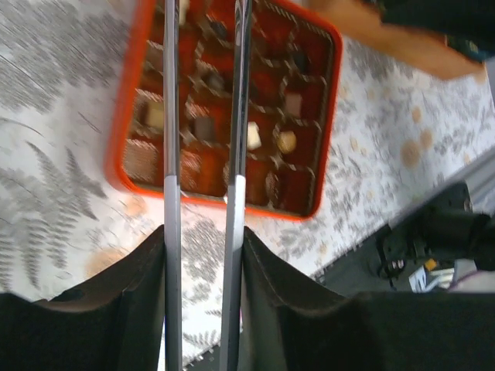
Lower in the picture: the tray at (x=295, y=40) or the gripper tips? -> the gripper tips
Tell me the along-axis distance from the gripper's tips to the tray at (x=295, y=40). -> 9.0 in
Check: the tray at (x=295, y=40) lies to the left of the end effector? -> no
